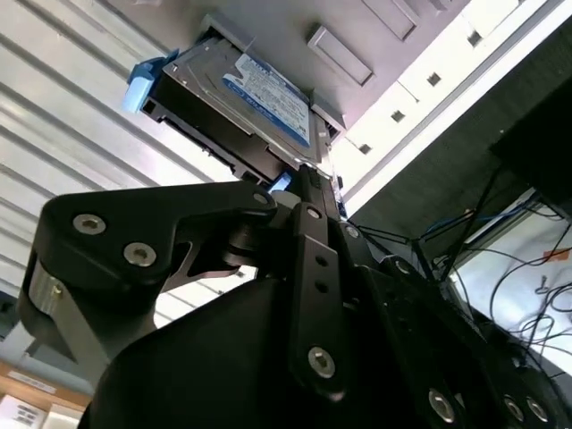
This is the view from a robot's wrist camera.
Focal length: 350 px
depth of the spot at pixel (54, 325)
0.079 metres
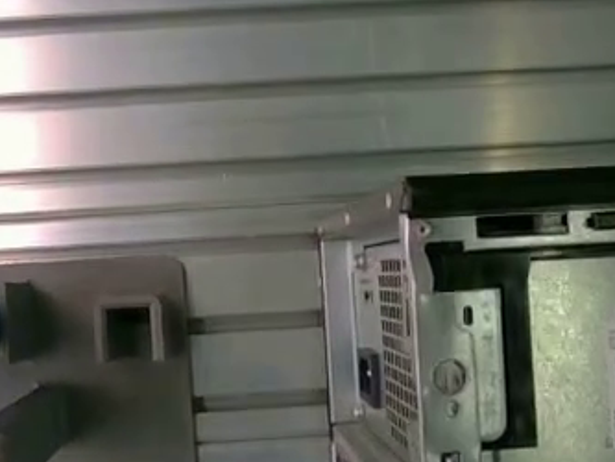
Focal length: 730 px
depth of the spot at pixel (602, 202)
0.220 metres
